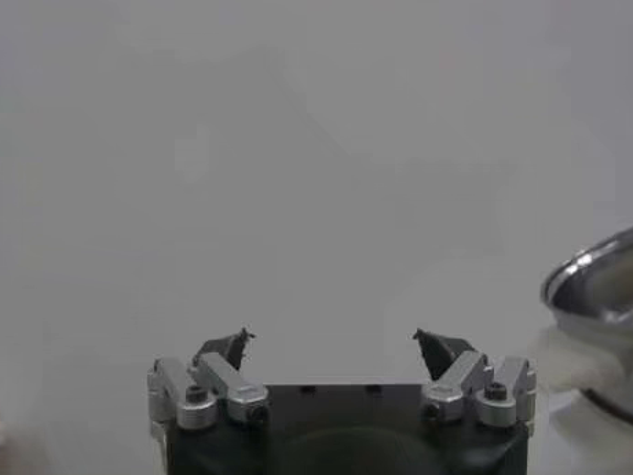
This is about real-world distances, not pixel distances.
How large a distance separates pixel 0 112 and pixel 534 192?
73.1 centimetres

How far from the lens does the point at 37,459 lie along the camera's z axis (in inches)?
24.21

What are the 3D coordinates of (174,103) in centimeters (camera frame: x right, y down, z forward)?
(-19.1, -17.8, 60.0)

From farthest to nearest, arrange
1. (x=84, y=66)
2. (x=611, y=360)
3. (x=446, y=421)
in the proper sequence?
1. (x=84, y=66)
2. (x=611, y=360)
3. (x=446, y=421)

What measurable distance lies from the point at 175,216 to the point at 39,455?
0.381 m

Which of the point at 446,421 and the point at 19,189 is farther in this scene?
the point at 19,189

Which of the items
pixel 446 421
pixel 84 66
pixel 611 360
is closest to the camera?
pixel 446 421

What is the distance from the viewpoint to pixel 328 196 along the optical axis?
620mm

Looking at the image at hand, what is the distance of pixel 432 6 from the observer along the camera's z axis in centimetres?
61.2

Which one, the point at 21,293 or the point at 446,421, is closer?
the point at 446,421

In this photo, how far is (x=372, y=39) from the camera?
61.1 centimetres

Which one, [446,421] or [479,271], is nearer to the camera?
[446,421]

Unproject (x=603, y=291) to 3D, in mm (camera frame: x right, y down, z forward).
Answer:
(261, 49, 413)

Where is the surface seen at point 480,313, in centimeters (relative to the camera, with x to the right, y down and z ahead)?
(23.3, 10.7, 64.4)

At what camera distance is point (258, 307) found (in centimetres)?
62.2

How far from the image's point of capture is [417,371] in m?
0.644

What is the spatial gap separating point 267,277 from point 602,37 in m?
0.567

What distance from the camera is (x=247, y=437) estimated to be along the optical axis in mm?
146

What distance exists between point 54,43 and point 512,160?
2.091ft

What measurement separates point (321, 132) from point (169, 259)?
0.877 ft

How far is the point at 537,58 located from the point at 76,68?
2.044 feet

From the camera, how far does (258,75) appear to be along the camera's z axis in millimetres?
606

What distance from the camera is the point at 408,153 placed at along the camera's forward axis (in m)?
0.624
